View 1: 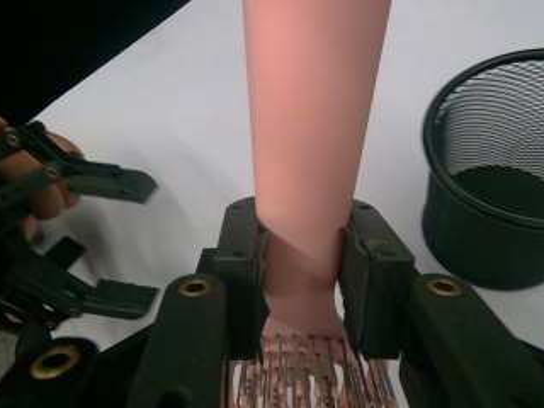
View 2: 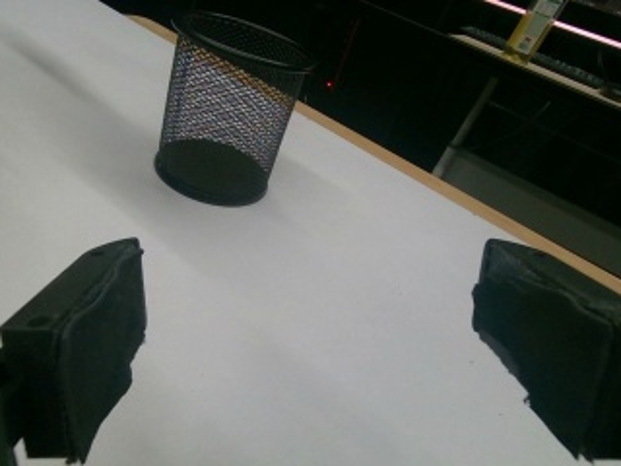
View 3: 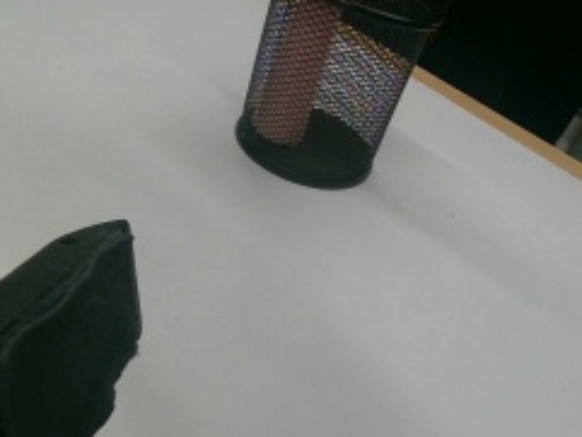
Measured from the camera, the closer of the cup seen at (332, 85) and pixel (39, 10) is the cup seen at (332, 85).
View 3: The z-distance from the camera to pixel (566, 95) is 154 cm.
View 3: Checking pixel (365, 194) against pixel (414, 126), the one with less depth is pixel (365, 194).
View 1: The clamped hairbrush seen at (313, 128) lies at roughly 7 cm from the camera.
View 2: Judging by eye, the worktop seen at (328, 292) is 25 cm from the camera.
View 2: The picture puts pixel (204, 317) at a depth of 20 cm.
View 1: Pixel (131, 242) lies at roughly 32 cm from the camera.
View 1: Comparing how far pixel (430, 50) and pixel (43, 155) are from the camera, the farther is pixel (430, 50).
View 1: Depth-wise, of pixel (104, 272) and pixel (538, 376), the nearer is pixel (538, 376).
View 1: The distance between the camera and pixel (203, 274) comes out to 7 cm.
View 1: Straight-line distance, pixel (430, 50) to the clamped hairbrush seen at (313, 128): 30 cm.
